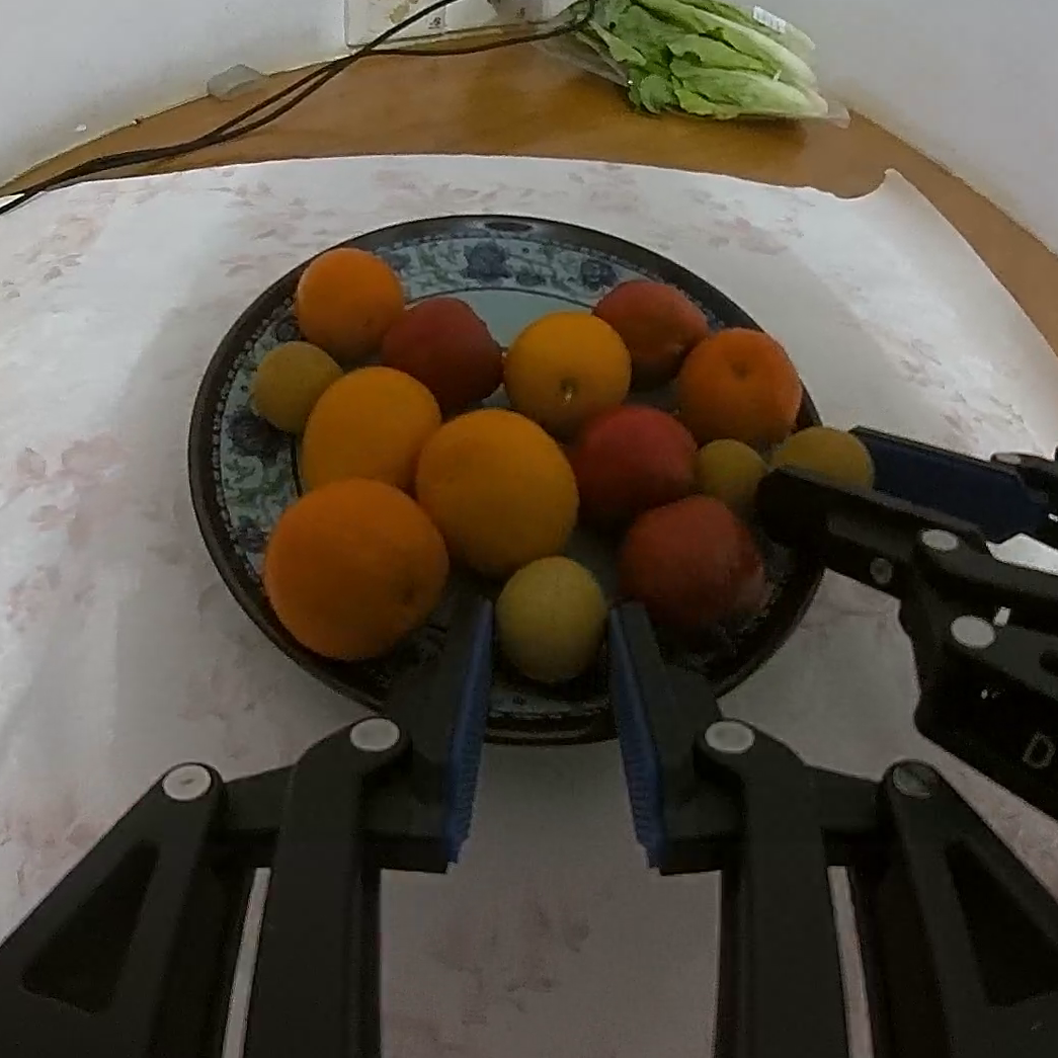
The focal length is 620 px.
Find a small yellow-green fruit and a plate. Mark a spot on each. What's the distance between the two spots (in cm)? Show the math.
Small yellow-green fruit: at (549, 608), depth ≈ 11.7 cm
Plate: at (520, 270), depth ≈ 21.3 cm
Gap across the image ≈ 9.5 cm
Depth gap = 21.3 − 11.7 = 9.6 cm
Straight-line distance = √(gap across the image² + depth gap²) = √(9.5² + 9.6²) = 13.5 cm
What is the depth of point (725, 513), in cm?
13.1
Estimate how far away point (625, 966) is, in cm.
9.8
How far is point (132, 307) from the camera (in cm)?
18.8
